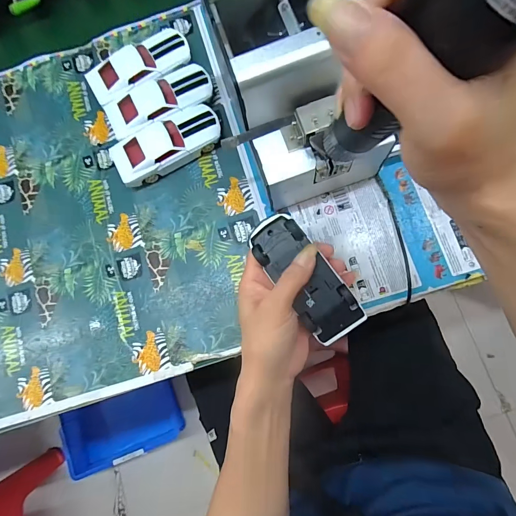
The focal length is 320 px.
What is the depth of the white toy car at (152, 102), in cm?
38.2
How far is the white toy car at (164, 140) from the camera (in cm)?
37.3
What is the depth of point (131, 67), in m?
0.373
